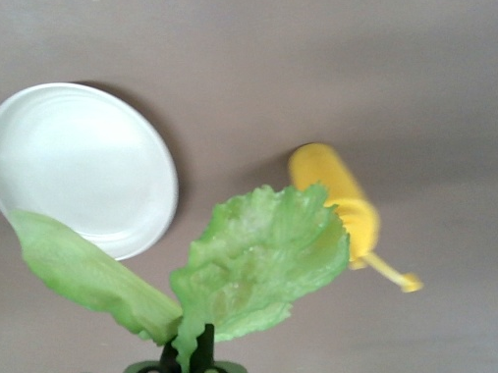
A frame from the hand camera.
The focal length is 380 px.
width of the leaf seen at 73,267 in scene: 21 millimetres
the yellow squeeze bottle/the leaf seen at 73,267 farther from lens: the yellow squeeze bottle
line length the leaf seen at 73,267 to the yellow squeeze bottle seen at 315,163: 239 millimetres
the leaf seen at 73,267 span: 75 millimetres
